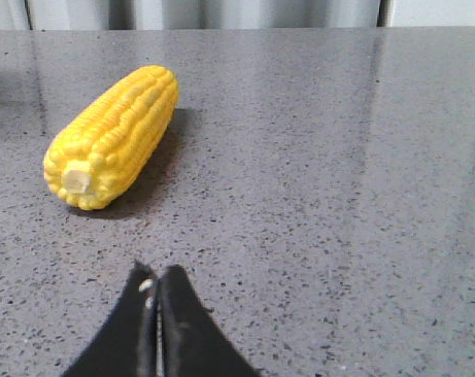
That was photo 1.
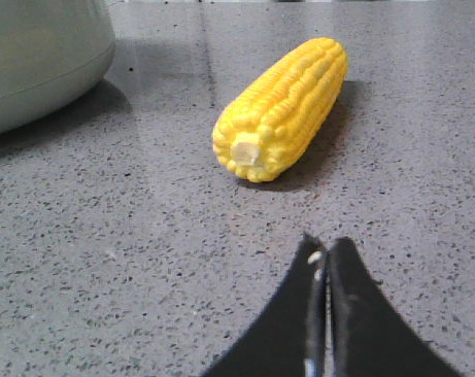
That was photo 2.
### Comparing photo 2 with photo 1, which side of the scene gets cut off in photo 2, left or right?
right

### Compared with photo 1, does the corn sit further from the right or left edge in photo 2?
left

